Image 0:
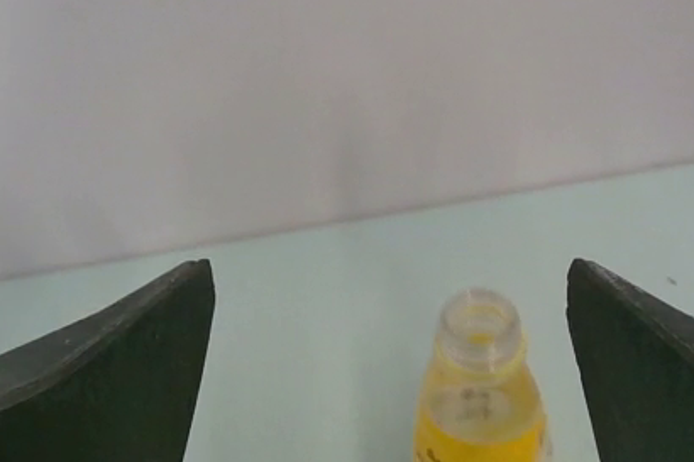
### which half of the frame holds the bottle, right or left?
right

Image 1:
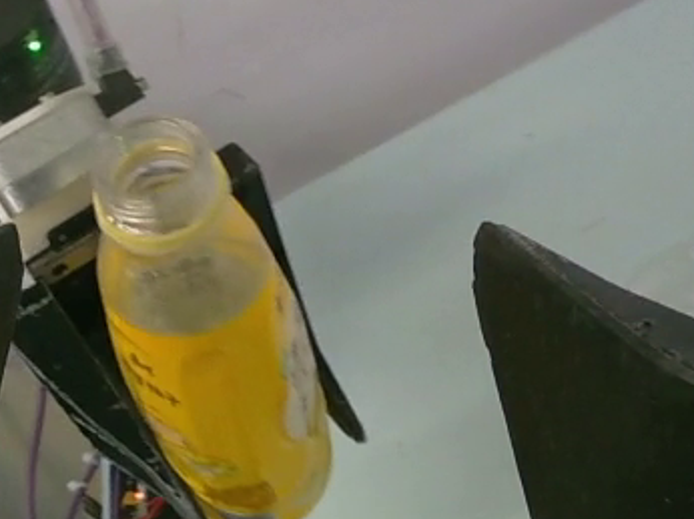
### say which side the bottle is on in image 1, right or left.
left

